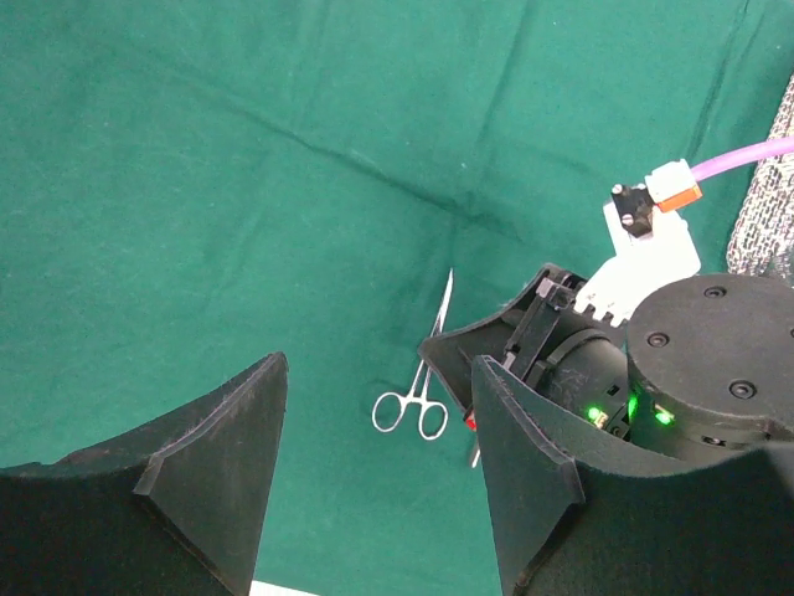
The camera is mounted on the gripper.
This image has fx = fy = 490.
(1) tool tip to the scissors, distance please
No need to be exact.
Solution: 8in
